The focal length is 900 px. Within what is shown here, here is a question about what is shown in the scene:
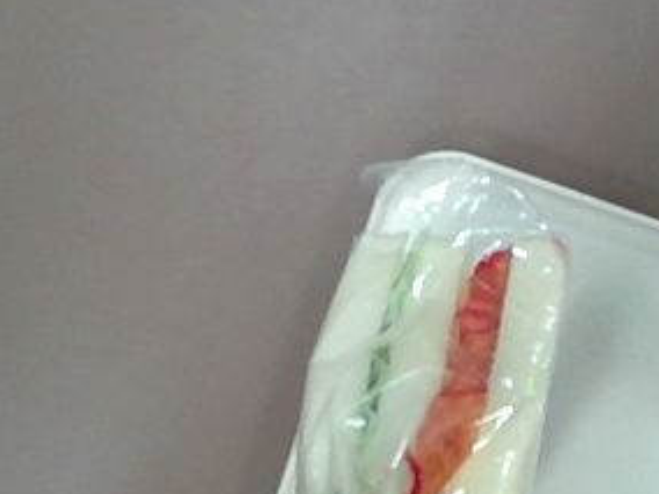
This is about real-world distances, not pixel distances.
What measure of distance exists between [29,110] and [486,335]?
0.313 meters

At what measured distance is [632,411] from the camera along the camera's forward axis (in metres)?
0.420

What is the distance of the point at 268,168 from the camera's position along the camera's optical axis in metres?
0.418

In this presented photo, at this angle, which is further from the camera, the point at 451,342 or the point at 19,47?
the point at 19,47

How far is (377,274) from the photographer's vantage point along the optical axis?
0.601 feet

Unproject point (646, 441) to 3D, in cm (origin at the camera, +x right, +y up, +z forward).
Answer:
(15.5, -9.6, 42.2)

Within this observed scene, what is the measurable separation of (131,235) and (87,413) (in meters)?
0.094

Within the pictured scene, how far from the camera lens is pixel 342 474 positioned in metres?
0.156

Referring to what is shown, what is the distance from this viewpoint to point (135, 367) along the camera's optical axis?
0.447 m

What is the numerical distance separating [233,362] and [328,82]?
0.467 feet

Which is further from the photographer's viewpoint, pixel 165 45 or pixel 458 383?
pixel 165 45

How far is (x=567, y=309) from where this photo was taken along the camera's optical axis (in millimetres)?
413

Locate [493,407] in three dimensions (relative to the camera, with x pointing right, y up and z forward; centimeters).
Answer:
(3.1, -3.0, 16.6)

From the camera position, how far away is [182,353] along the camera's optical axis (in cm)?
44.2

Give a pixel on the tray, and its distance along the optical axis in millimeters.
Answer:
[657,367], 413 millimeters

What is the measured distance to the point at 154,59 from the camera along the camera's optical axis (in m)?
0.414

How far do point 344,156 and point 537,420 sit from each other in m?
0.257

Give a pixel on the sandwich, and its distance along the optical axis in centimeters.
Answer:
(451,367), 17.0 centimeters
